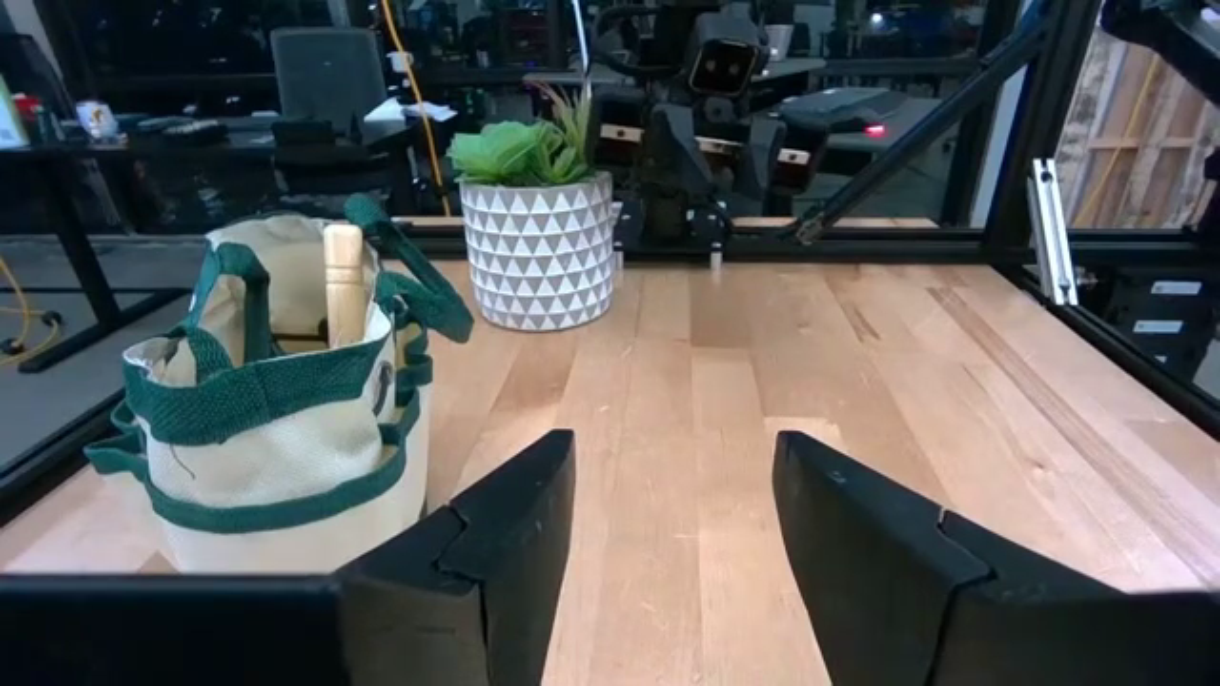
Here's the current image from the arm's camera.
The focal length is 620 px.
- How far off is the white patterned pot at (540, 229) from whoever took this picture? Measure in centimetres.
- 50.4 centimetres
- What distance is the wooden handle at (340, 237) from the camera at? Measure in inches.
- 9.6 inches
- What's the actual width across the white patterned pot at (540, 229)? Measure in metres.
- 0.126 metres
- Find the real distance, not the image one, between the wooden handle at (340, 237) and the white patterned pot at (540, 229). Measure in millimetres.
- 270 millimetres
